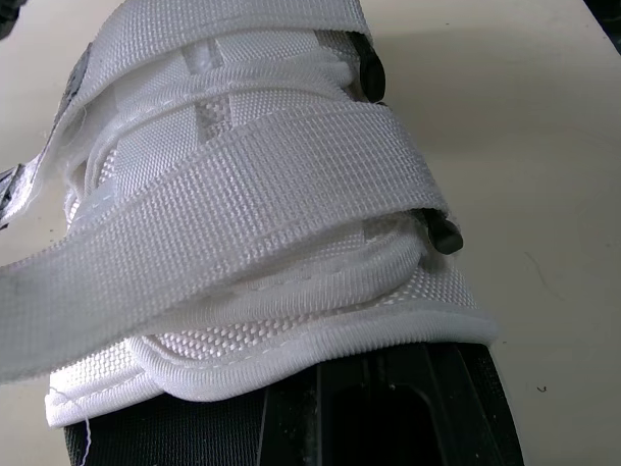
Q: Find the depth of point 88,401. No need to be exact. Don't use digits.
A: three inches
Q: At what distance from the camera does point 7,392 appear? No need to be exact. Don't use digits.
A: four inches
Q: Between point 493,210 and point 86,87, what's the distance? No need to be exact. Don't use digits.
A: four inches
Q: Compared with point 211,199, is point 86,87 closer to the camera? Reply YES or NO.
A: NO
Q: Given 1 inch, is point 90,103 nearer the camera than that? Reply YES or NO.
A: NO
